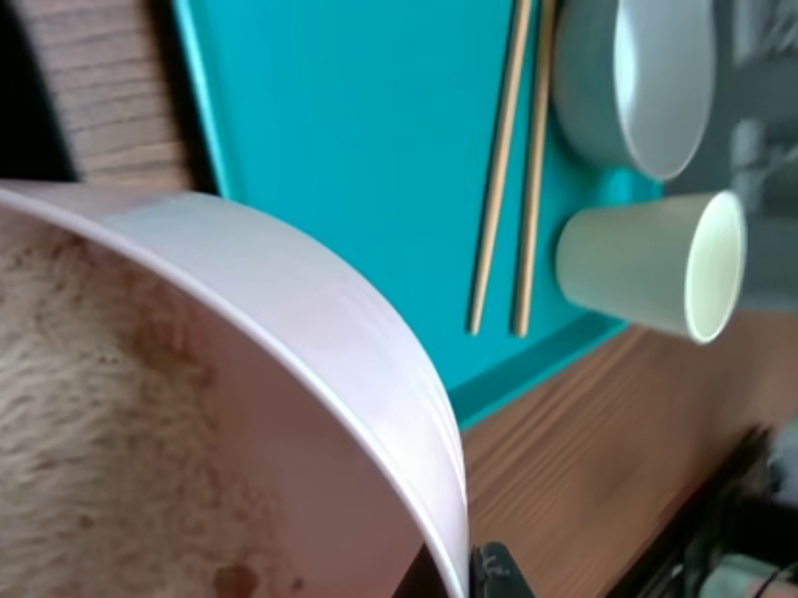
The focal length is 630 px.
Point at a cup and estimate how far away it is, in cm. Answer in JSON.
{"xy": [648, 256], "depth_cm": 31.2}
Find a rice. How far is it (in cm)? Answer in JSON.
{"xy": [43, 483], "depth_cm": 12.5}
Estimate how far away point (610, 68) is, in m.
0.29
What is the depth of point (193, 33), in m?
0.18
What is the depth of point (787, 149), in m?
0.39
